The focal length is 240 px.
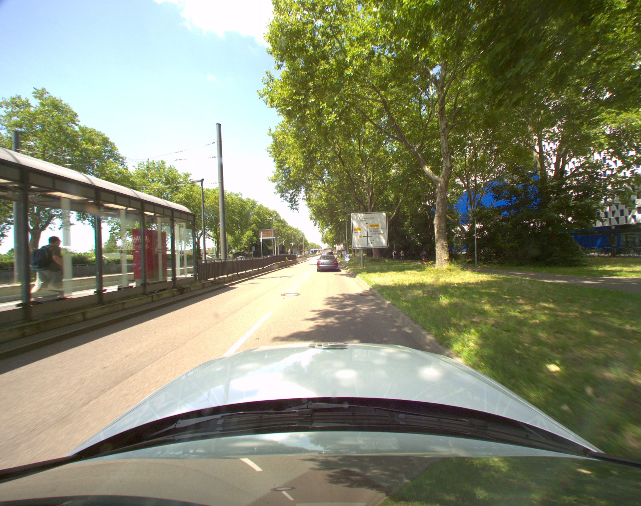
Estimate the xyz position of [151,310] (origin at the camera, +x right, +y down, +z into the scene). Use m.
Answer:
(-4.69, 1.59, 6.49)

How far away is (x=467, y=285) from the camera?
822cm

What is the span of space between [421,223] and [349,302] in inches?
1735

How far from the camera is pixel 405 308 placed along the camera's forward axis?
5898 millimetres

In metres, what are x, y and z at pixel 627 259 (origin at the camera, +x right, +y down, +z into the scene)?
(23.86, 0.60, 18.93)

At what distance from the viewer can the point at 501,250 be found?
25.7 metres

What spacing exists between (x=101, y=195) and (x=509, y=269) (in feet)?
75.4

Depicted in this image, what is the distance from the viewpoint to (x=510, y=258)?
884 inches

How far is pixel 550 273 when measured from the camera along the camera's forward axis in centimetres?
1383

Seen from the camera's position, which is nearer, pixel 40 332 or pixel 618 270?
pixel 40 332

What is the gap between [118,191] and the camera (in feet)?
21.9

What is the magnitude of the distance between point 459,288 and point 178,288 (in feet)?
31.5

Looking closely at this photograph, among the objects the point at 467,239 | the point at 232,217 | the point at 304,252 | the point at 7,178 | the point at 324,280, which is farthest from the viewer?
the point at 304,252

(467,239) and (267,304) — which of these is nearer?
(267,304)

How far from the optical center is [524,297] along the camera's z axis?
19.8 feet

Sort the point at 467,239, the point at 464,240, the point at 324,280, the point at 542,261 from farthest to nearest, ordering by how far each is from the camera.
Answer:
1. the point at 467,239
2. the point at 464,240
3. the point at 542,261
4. the point at 324,280

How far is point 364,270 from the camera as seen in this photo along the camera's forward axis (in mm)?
17445

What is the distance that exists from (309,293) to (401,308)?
13.7 ft

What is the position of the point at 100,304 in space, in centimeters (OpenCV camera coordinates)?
(-544, 125, 581)

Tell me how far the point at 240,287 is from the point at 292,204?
20.6 metres

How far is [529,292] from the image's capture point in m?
6.71

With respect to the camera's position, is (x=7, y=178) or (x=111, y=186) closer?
(x=7, y=178)

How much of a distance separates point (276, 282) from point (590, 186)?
22.4m
